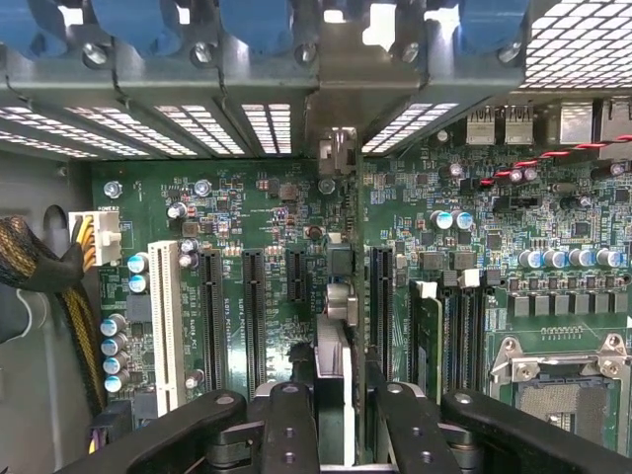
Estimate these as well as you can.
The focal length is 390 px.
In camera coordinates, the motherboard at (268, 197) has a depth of 18.5 centimeters.
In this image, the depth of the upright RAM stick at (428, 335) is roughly 17.3 centimeters.
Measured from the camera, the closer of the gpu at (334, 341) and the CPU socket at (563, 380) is the gpu.
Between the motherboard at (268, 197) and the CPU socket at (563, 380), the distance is 17.7 centimeters.
